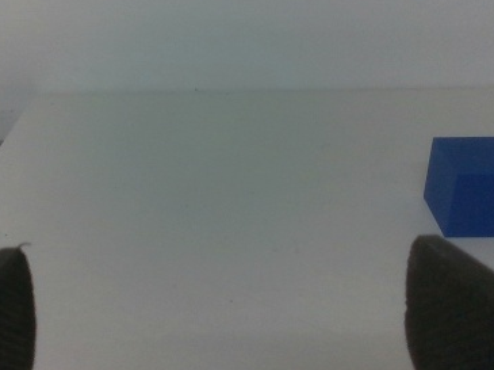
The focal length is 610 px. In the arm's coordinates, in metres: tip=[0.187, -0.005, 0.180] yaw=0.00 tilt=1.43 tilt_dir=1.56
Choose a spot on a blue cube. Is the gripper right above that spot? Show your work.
Blue cube: pixel (481, 175)
Going straight down, the gripper lands: below the picture
Error right in the picture ≈ 0.177 m
Error up in the picture ≈ 0.236 m
Picture right, in the arm's axes = (cos(yaw), sin(yaw)) = (cos(0.00), sin(0.00)) = (1.000, 0.000)
Picture up, in the arm's axes = (-sin(yaw), cos(yaw)) = (0.000, 1.000)
Move = error right × picture right + error up × picture up = 0.177 × (1.000, 0.000) + 0.236 × (0.000, 1.000) = (0.177, 0.236) m
Goal = tip + move = (0.187, -0.005) + (0.177, 0.236) = (0.364, 0.231) m
Distance to move = √(0.177² + 0.236²) = 0.295 m
Lined up (within 0.02 m)? 0.295 ≥ 0.02, so no
